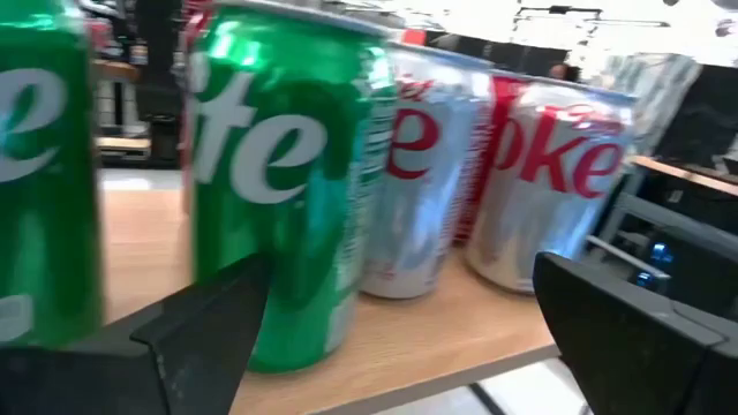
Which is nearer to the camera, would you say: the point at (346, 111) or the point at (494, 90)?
the point at (346, 111)
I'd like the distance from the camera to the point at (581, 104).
19.2 cm
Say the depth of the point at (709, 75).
290.9 cm
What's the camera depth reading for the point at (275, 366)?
13.9 cm
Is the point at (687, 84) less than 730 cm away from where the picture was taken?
yes
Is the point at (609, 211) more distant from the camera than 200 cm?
yes
